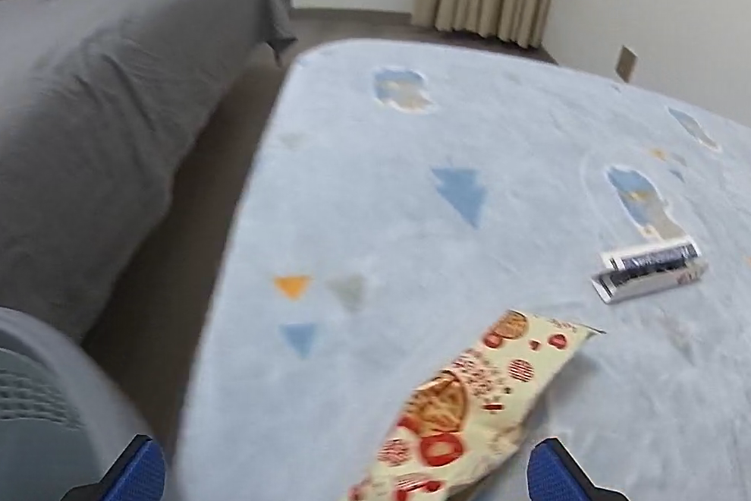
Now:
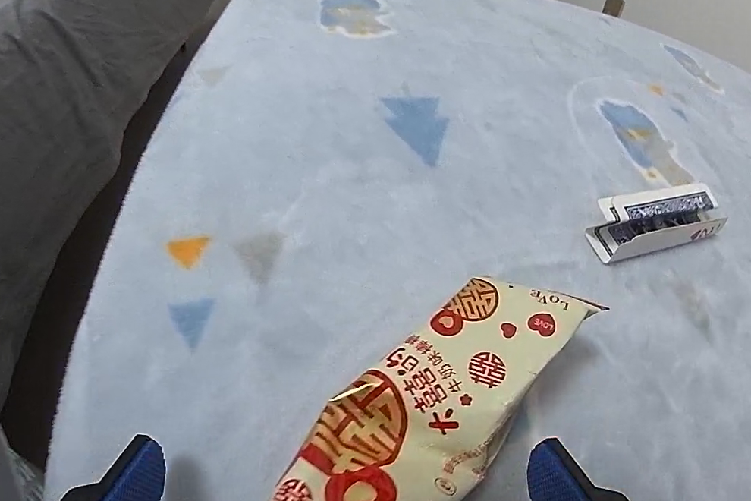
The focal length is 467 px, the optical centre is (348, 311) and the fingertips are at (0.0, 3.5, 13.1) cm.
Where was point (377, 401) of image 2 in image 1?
[448, 390]
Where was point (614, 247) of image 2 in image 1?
[613, 290]
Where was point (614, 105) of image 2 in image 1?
[619, 171]
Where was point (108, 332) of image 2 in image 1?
[233, 345]
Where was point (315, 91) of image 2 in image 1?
[377, 160]
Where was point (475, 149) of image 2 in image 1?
[506, 212]
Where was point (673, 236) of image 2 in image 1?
[662, 280]
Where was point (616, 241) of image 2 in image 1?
[615, 285]
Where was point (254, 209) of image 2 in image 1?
[341, 256]
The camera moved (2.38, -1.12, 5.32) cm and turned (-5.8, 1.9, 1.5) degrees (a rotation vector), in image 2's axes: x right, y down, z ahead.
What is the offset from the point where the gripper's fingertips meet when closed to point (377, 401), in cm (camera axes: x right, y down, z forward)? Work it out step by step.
Same point in image 1: (448, 390)
Lens distortion: small
Corrected for the turn = (448, 390) rotated by (5.8, -1.9, -1.5) degrees = (432, 339)
Shift in y = 339 - 401 = -62 px
Pixels from centre = 339 - 311 = 28 px
Depth = (focal length × move down - pixels from centre × move ahead) / shift = (467 × (-1.12) - 28 × 5.32) / (-62) = (-523.04 - 148.96) / (-62) = -672 / (-62) = 10.8 cm
Right of the camera = (x - centre x) × depth / focal length = (377 - 348) × 10.8 / 467 = 0.7 cm
Down from the camera = (y - centre y) × depth / focal length = (401 - 311) × 10.8 / 467 = 2.1 cm
Offset = (right, down, depth) - fingertips = (0.7, 2.1, 10.8) - (0.0, 3.5, 13.1) = (0.7, -1.4, -2.3) cm
Between the fingers? no
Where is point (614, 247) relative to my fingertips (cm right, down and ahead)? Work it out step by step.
Same point in image 1: (613, 290)
Lens distortion: too large to triangulate
Depth ≈ 16.4 cm
Right of the camera ≈ 10.7 cm
Down from the camera ≈ -2.6 cm
Offset = (right, down, depth) - fingertips = (10.7, -2.6, 16.4) - (0.0, 3.5, 13.1) = (10.7, -6.1, 3.3) cm
Between the fingers? no
